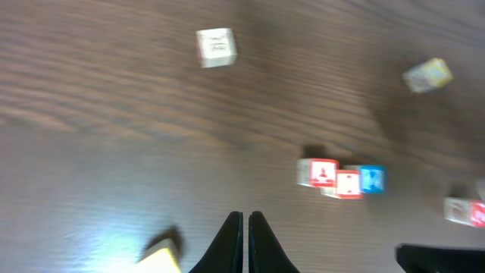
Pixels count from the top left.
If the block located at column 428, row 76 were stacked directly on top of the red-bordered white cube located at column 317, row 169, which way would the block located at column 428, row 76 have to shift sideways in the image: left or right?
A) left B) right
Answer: A
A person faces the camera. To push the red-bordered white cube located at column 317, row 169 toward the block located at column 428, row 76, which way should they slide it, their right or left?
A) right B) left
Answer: B
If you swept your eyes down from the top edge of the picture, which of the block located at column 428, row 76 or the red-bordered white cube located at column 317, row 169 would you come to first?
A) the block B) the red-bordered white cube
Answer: A
